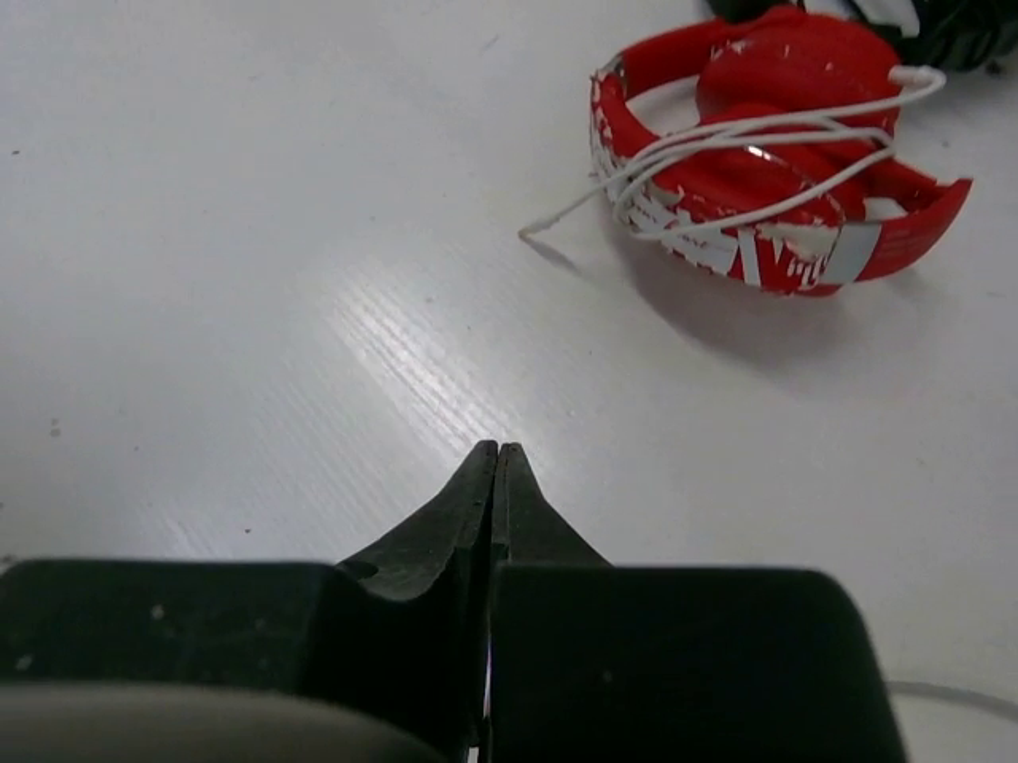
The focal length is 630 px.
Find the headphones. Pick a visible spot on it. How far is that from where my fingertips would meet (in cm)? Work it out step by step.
Where the fingertips would meet: at (498, 457), depth ≈ 14.9 cm
Headphones: at (754, 194), depth ≈ 21.5 cm
Forward = object depth − fingertip depth = 21.5 − 14.9 = 6.6 cm
Right of the fingertips ≈ 8.6 cm
Down from the fingertips ≈ -8.2 cm
Distance = √(forward² + right² + down²) = √(6.6² + 8.6² + (-8.2)²) = 13.6 cm
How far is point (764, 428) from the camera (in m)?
0.270
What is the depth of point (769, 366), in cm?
27.8
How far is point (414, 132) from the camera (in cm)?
32.8
